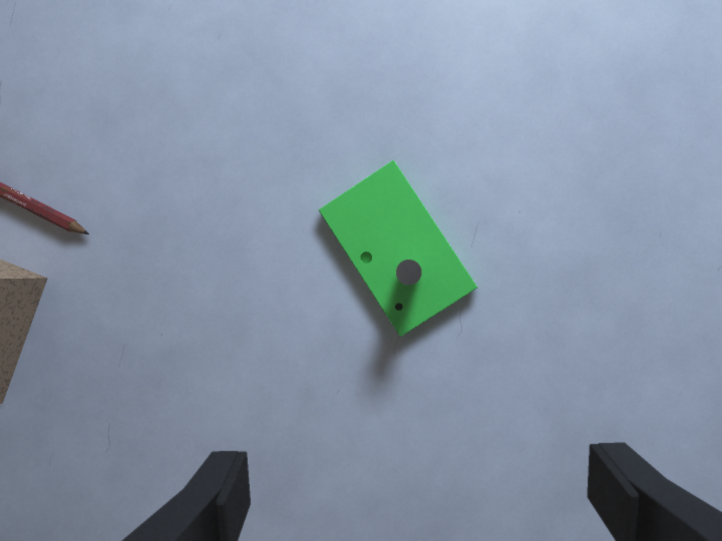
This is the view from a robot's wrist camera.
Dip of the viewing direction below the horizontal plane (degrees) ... 85
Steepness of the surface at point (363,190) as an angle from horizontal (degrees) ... 0
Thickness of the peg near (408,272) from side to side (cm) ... 1.3
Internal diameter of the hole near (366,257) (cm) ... 0.7
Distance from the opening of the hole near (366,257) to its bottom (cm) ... 0.3
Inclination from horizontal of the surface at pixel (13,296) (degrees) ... 90
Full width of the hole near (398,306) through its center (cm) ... 0.5
